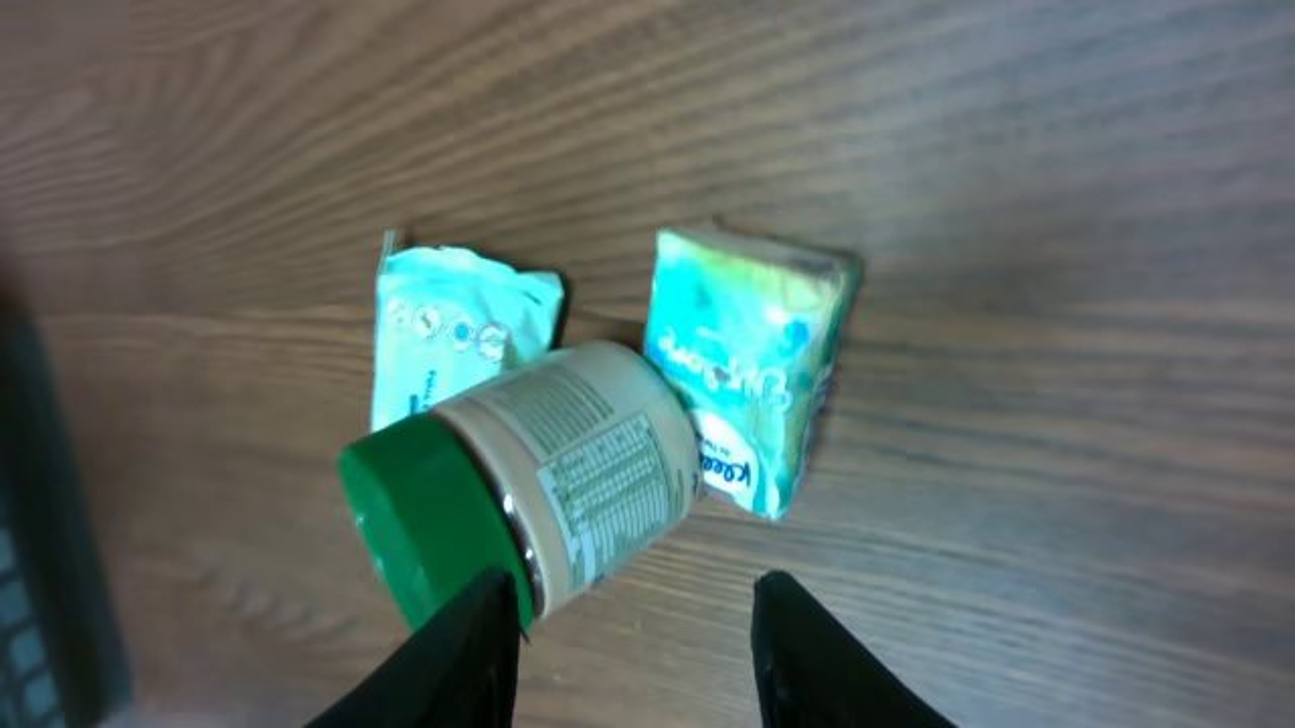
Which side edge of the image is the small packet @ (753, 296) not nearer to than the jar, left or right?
left
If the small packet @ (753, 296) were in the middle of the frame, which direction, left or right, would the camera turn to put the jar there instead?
left
